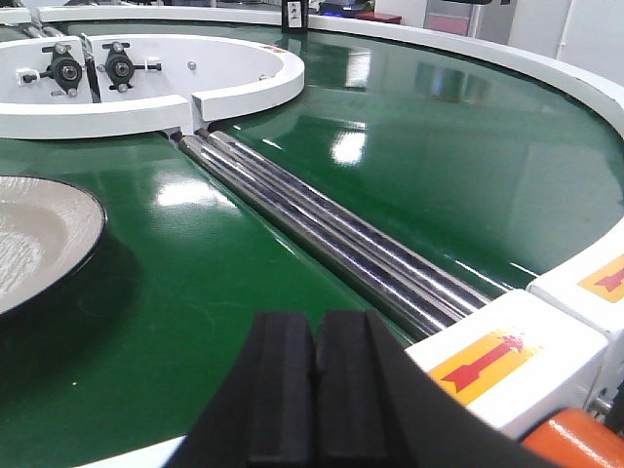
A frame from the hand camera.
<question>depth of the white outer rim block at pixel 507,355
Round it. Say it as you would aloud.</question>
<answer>twenty-two centimetres</answer>
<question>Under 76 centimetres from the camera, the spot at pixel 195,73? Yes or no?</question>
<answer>no</answer>
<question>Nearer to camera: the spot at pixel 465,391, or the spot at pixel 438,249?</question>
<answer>the spot at pixel 465,391</answer>
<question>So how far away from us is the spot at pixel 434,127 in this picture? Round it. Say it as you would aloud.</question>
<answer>seventy-one centimetres</answer>
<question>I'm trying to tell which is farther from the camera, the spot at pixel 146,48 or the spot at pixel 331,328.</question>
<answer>the spot at pixel 146,48</answer>
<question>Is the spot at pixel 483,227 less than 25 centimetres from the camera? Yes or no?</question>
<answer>no</answer>
